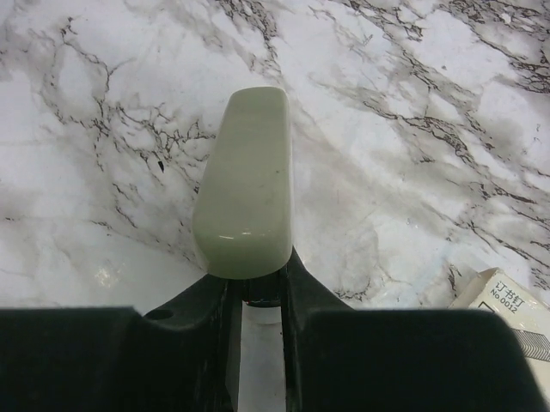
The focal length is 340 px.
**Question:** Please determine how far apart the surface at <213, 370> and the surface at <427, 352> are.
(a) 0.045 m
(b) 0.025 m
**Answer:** a

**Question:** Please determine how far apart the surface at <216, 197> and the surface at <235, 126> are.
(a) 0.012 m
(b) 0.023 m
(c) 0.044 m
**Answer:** c

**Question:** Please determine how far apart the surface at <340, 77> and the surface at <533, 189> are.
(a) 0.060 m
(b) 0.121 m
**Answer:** b

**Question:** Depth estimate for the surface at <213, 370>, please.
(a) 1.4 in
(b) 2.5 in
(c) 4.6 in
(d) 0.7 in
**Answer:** b

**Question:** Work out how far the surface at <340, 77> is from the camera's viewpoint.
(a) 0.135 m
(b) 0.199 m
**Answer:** b

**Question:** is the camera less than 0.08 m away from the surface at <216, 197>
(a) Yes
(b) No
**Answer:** b

